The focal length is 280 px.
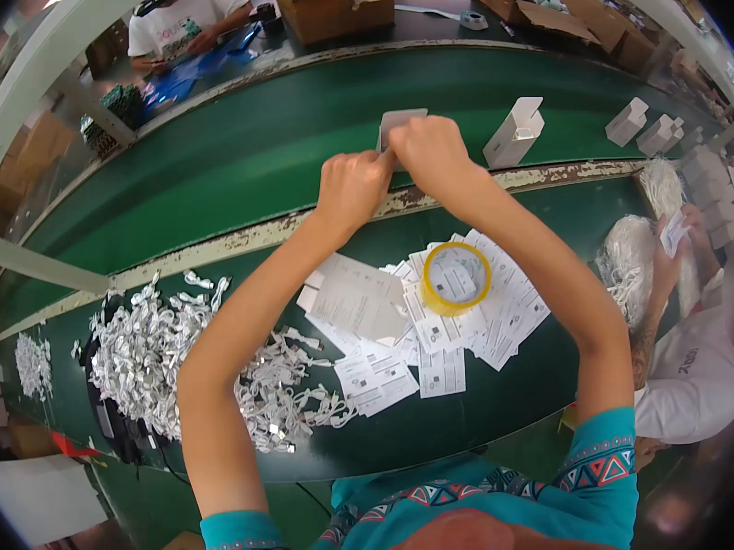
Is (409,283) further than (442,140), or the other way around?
(409,283)

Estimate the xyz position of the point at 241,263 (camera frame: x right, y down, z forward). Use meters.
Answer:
(-0.211, -0.019, 0.442)

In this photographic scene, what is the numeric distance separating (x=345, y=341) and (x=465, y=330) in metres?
0.175

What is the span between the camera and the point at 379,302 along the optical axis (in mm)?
404

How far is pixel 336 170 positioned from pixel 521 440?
131.7 centimetres

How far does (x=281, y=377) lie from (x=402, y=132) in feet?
1.205

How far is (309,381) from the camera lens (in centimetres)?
39.7

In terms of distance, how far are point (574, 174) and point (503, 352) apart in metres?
0.389

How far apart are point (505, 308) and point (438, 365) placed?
133 mm

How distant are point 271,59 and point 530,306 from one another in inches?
31.28

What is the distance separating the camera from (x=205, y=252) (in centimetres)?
44.0

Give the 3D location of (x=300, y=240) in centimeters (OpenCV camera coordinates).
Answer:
(-7.9, -4.1, 32.8)

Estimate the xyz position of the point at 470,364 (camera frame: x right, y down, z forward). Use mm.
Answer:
(157, 136, 393)

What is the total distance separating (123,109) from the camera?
0.438m

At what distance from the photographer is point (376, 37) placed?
1.831ft

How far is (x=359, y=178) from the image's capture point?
1.023 ft

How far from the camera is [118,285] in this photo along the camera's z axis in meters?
0.431

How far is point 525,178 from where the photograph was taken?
440mm

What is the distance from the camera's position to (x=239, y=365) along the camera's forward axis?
0.270 metres
